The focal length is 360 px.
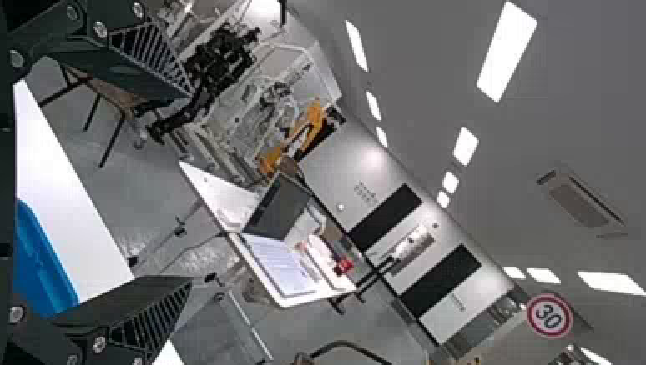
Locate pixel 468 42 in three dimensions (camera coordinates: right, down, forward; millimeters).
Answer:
(1293, -1251, 3237)

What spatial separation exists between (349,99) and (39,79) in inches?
270.67

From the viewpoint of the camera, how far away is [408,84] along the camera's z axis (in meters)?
5.192

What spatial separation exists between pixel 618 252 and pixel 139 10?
4.783 metres

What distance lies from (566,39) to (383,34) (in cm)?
265.0

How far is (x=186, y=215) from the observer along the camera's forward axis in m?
1.238

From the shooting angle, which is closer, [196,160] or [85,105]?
[85,105]

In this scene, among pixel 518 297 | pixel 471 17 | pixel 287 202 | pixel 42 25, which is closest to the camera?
pixel 42 25

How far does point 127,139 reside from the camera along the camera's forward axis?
2830 mm

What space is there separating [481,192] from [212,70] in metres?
4.644

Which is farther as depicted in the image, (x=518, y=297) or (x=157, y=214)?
(x=518, y=297)

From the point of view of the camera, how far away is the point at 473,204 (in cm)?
682.0

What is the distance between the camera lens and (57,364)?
0.098 metres

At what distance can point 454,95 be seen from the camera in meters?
4.242

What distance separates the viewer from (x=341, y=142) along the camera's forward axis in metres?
8.848

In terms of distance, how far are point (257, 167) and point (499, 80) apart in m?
4.184

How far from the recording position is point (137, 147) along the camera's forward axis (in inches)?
113.37

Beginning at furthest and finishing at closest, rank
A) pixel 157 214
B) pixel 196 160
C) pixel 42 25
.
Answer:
pixel 196 160
pixel 157 214
pixel 42 25

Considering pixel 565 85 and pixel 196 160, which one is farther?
pixel 196 160

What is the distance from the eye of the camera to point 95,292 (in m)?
0.410

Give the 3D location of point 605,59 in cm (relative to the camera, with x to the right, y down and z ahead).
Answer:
(170.3, -74.7, 219.3)

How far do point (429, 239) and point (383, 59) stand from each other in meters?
5.023

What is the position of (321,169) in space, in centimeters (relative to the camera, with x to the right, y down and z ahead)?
(-4.5, -32.1, 880.9)
